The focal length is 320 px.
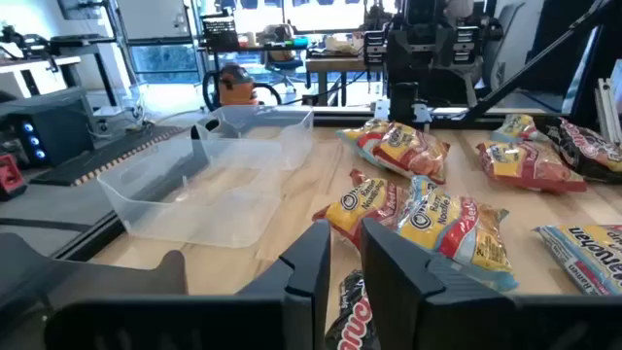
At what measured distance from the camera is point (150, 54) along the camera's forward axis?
4025 millimetres

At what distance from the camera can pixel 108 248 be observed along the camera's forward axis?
0.374m

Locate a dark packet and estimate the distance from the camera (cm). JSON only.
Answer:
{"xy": [352, 313], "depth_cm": 21.4}

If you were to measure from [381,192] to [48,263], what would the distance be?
1.106 ft

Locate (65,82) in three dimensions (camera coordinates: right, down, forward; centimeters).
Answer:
(-237.7, -92.3, 298.6)

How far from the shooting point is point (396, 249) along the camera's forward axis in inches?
3.15

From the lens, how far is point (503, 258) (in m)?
0.278

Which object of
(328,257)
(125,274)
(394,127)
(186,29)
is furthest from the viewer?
(186,29)

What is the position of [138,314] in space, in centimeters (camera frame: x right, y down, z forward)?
(-2.0, 1.5, 3.5)

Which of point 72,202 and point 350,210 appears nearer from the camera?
point 350,210

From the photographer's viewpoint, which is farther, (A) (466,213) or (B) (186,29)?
(B) (186,29)

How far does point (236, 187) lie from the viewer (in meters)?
0.497

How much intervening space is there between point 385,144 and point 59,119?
3.384 meters

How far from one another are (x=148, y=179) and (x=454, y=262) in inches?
16.05

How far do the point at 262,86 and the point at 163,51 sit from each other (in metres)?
1.601

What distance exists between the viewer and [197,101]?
12.325 ft

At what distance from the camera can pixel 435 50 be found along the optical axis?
1.685ft

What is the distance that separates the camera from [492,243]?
11.30 inches
